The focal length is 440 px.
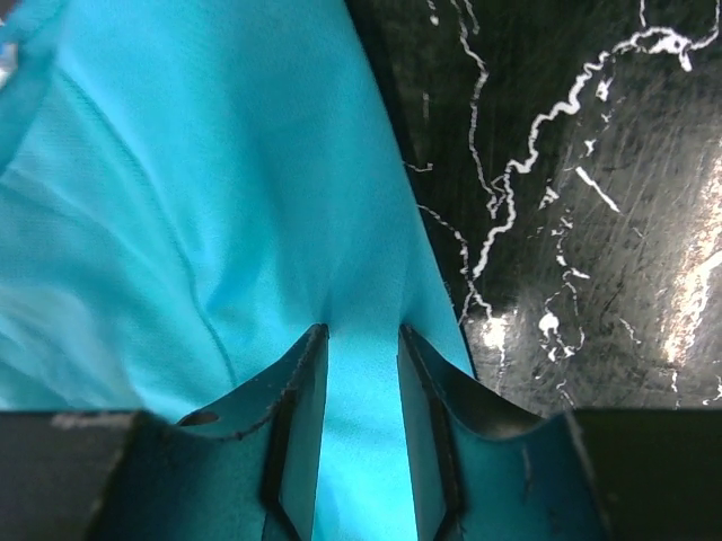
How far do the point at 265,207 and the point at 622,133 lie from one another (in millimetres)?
102

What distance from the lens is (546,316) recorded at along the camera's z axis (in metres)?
0.14

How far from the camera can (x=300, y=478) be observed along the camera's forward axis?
0.299ft

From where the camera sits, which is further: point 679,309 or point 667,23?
point 679,309

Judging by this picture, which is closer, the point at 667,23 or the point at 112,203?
the point at 667,23

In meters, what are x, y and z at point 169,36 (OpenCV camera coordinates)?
(-0.054, -0.066, 0.120)

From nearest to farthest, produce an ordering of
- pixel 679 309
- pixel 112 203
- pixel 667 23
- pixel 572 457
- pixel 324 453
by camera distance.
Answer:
pixel 572 457 → pixel 667 23 → pixel 679 309 → pixel 112 203 → pixel 324 453

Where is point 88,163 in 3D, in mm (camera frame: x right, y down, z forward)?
(-93, -37, 147)

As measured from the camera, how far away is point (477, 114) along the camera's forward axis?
119mm

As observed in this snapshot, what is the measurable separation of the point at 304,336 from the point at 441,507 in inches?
2.84

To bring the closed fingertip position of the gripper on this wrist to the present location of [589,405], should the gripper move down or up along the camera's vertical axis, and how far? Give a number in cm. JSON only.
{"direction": "down", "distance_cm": 2.6}

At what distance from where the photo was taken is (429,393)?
8.5cm

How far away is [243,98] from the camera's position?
12.5cm

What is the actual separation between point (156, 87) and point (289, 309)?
3.14 inches

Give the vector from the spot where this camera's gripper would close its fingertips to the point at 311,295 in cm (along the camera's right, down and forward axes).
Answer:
(-1.6, -1.2, 0.1)

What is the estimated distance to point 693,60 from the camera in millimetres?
102

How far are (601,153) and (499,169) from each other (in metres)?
0.03

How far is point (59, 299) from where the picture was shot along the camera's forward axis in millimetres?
174

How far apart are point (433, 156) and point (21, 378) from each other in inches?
8.53

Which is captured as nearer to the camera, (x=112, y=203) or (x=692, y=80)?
(x=692, y=80)

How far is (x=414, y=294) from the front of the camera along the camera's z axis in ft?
0.47

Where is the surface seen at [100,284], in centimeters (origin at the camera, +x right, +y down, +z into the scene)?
(-10.2, 0.4, 16.8)

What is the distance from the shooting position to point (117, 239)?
0.16 metres

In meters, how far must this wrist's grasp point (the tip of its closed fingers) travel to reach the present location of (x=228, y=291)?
0.05

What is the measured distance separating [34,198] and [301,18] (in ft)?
0.39

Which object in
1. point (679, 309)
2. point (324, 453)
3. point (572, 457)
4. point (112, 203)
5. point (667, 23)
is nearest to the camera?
point (572, 457)

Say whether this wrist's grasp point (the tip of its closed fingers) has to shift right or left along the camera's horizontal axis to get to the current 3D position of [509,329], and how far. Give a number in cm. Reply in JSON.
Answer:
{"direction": "right", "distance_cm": 4.9}
